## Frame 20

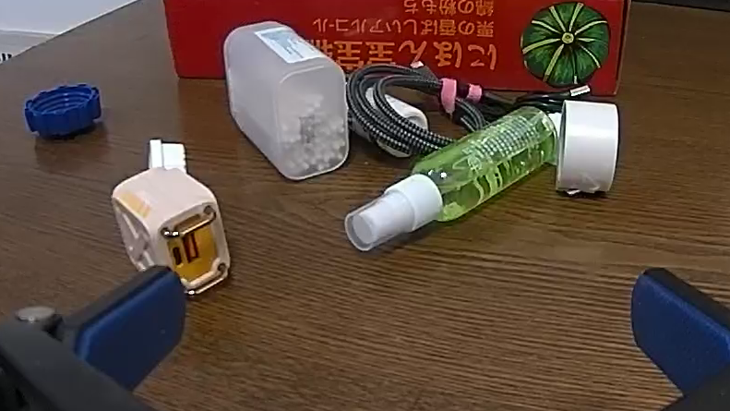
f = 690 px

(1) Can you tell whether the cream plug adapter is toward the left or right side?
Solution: left
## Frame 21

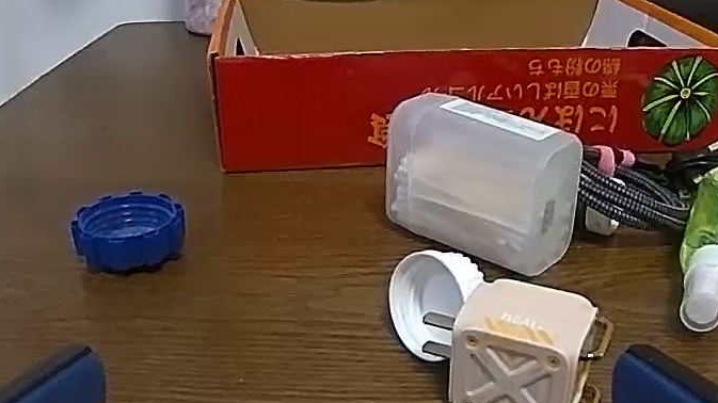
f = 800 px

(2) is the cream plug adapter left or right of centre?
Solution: right
